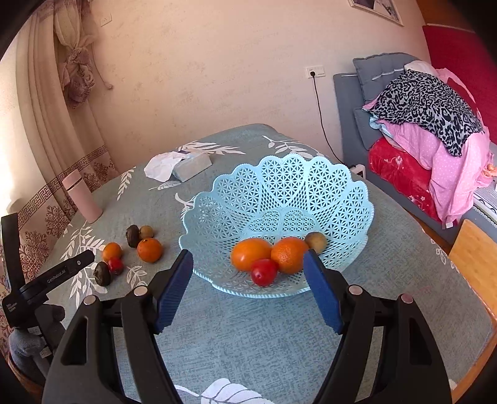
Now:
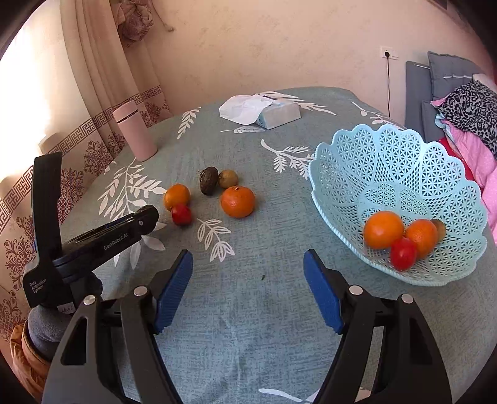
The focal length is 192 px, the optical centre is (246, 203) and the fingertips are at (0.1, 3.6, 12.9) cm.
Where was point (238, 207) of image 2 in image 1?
[147, 254]
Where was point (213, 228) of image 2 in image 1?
[136, 272]
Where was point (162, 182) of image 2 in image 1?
[105, 241]
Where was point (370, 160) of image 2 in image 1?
[254, 193]
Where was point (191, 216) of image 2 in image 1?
[123, 265]
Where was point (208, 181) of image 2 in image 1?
[130, 237]
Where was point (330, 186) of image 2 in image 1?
[211, 226]
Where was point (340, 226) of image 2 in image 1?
[212, 258]
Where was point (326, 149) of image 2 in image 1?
[206, 196]
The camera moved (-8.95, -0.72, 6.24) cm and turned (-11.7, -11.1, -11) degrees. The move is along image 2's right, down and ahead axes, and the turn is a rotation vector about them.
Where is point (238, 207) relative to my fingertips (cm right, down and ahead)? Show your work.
Match in image 1: (147, 254)
Lens distortion: too large to triangulate
Depth by eye ≈ 21.1 cm
Right of the camera = (x - centre x) * depth / focal length = (238 - 246) * 21.1 / 192 = -0.9 cm
Down from the camera = (y - centre y) * depth / focal length = (207 - 203) * 21.1 / 192 = 0.4 cm
Offset = (right, down, depth) - fingertips = (-0.9, 0.4, 21.1) - (0.1, 3.6, 12.9) = (-1.0, -3.2, 8.2) cm
Between the fingers? no
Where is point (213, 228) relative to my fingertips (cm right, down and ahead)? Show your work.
Match in image 1: (136, 272)
Lens distortion: too large to triangulate
Depth by eye ≈ 22.5 cm
Right of the camera = (x - centre x) * depth / focal length = (213 - 246) * 22.5 / 192 = -3.9 cm
Down from the camera = (y - centre y) * depth / focal length = (228 - 203) * 22.5 / 192 = 2.9 cm
Offset = (right, down, depth) - fingertips = (-3.9, 2.9, 22.5) - (0.1, 3.6, 12.9) = (-4.0, -0.7, 9.6) cm
Between the fingers? no
